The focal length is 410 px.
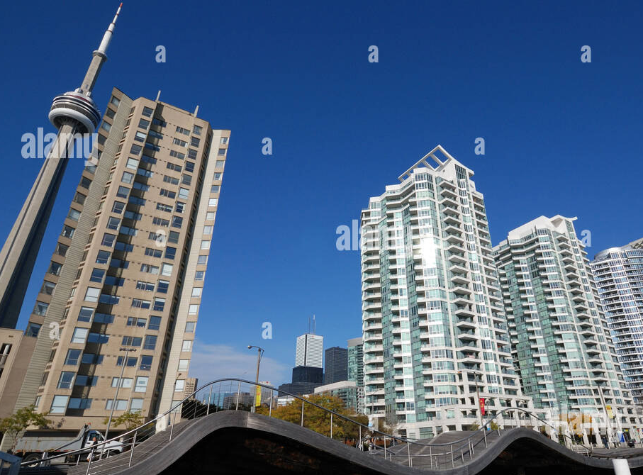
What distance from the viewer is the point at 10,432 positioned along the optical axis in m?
40.2

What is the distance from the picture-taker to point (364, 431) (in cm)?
5237

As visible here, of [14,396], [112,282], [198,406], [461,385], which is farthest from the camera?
[461,385]

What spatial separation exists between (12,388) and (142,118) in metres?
43.0

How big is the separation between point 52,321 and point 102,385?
10.4 m

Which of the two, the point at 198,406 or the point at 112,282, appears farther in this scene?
the point at 112,282

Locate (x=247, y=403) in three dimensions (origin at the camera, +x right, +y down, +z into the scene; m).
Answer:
(-3.43, 8.03, 19.81)

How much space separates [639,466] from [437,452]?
2029 centimetres

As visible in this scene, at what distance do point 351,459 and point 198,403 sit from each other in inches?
284

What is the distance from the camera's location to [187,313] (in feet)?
203

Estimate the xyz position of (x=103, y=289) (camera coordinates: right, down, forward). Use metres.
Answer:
(-28.10, 7.14, 57.93)

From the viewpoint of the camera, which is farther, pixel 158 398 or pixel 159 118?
pixel 159 118

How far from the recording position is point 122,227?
63.0 meters

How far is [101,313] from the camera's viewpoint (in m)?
56.4

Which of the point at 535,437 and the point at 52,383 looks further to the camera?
the point at 52,383

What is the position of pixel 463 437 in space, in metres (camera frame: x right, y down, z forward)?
(9.76, 13.58, 25.82)

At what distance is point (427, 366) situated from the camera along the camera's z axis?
75882 millimetres

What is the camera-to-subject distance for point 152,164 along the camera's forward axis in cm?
6956

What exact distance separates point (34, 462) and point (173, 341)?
154 feet

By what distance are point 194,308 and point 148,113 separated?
33868 mm

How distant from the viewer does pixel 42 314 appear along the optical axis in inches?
2184

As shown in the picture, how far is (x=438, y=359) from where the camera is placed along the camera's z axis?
247ft

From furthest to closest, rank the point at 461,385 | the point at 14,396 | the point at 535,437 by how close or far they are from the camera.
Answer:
the point at 461,385
the point at 14,396
the point at 535,437
